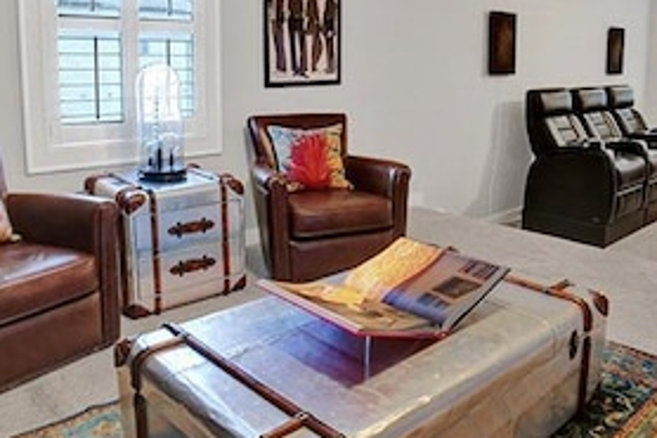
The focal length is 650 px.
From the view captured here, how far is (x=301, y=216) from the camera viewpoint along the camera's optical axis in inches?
133

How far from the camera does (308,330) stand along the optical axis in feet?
6.37

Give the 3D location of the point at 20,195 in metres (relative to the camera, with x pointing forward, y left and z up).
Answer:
(2.95, 1.28, 0.12)

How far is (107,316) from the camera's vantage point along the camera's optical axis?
2783mm

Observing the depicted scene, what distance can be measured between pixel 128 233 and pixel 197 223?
32 centimetres

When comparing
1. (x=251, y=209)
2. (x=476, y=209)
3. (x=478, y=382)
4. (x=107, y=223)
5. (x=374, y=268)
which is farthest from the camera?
(x=476, y=209)

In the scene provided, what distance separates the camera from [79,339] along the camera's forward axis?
8.89 feet

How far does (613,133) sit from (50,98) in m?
4.97

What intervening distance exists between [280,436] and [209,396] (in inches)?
10.2

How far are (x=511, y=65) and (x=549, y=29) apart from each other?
2.72 feet

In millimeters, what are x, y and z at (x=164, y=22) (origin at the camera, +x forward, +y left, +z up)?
(3544, 867, 1076)

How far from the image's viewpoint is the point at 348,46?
4335mm

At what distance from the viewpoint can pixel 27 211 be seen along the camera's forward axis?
2903 mm

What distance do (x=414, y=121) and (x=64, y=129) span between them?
252 centimetres

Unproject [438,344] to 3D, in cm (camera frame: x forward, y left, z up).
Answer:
(181, -31, -33)

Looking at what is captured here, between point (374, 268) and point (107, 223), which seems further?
point (107, 223)

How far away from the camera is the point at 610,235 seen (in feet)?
16.3

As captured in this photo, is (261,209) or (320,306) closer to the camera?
(320,306)

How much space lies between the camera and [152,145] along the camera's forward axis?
3494 mm

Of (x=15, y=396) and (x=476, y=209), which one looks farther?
(x=476, y=209)

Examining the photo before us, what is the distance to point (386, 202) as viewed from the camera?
3597 mm

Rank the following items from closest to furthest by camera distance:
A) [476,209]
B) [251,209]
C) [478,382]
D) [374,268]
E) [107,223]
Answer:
[478,382] → [374,268] → [107,223] → [251,209] → [476,209]

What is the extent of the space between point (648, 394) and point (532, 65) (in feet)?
14.1
